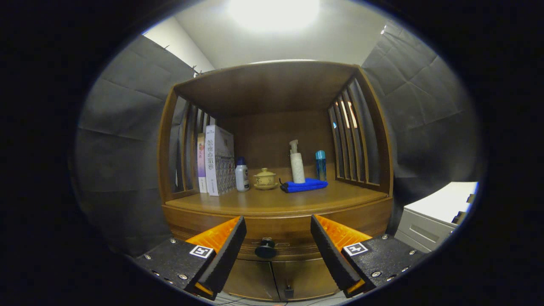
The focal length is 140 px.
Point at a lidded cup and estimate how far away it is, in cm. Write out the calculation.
Pixel: (265, 178)
Edge pixels: (254, 179), (276, 178)
Size in pixels = √((276 − 254)² + (179 − 178)²) = 22 px
Actual size ≈ 8.2 cm
Depth = focal length × actual size ÷ size in pixels = 140 × 8.2 ÷ 22 = 52.2 cm
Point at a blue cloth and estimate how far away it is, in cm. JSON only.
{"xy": [304, 185], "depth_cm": 42.7}
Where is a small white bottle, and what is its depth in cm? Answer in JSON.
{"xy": [242, 175], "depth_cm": 46.7}
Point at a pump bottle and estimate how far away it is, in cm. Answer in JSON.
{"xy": [297, 163], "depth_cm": 52.1}
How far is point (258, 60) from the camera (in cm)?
212.3
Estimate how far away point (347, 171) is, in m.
0.47
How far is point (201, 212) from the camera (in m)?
0.25
